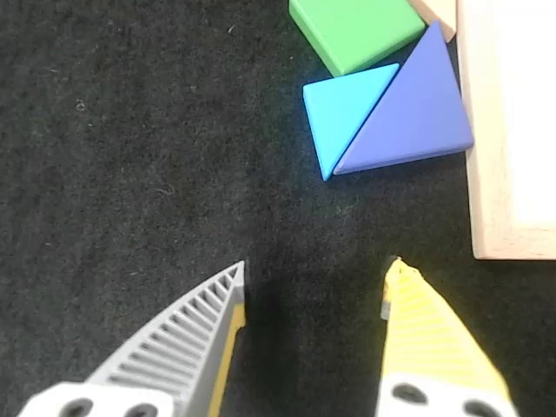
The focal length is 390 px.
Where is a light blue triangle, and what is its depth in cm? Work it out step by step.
Pixel: (345, 108)
Opposite edges: (304, 85), (362, 122)
Size in the image = √((362 − 304)² + (122 − 85)²) = 69 px
Actual size ≈ 2.4 cm
Depth = focal length × actual size ÷ size in the image = 390 × 2.4 ÷ 69 = 13.6 cm
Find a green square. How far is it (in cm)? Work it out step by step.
Pixel: (356, 29)
Opposite edges: (307, 38), (417, 38)
Size in the image = 417 − 307 = 110 px
Actual size ≈ 3.9 cm
Depth = focal length × actual size ÷ size in the image = 390 × 3.9 ÷ 110 = 13.8 cm
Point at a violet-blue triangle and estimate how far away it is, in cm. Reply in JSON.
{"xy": [416, 114], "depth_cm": 13.2}
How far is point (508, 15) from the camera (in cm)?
14.0
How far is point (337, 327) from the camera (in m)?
0.136
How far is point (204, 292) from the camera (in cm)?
10.9
